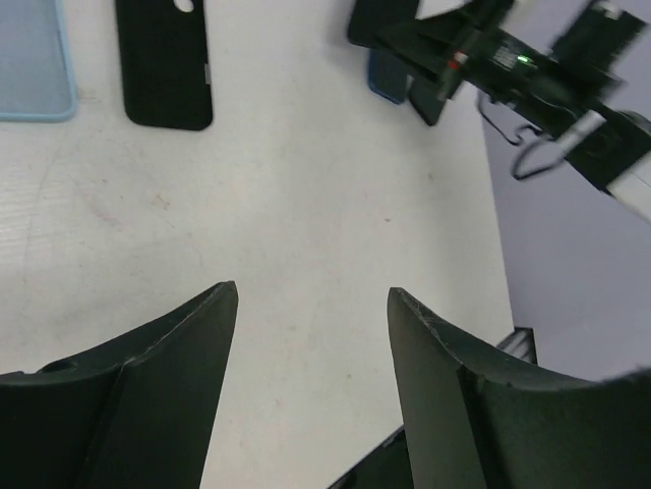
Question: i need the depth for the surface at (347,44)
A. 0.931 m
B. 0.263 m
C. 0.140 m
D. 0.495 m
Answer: D

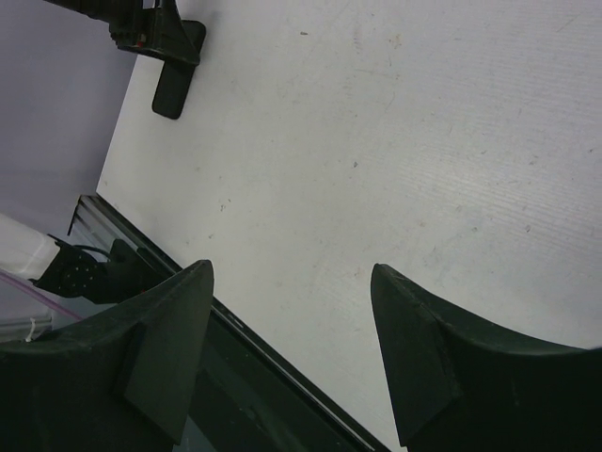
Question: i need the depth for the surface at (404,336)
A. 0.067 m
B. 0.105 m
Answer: B

